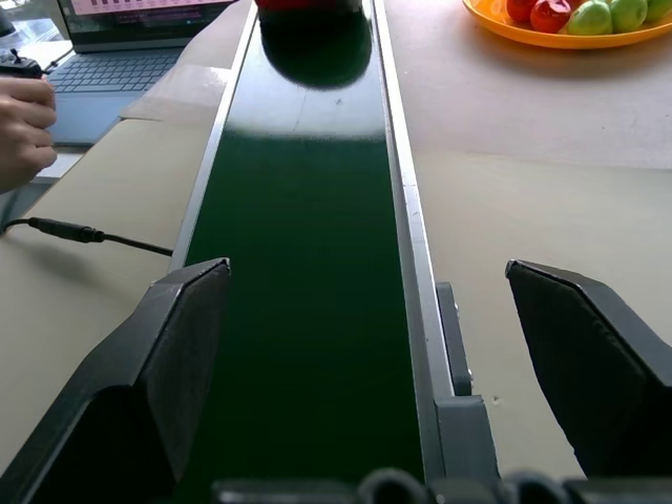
Input: Distance of the point at (608, 421) from the lens? Use cm. Format: JSON
Output: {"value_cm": 6.6}
Input: Relative to the point at (381, 209), how far back does the point at (227, 18) sit? Use cm. Format: JSON
Output: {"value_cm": 30.9}
Input: How far does the camera sit from the point at (443, 343)? Use cm. Format: JSON
Output: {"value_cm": 12.4}
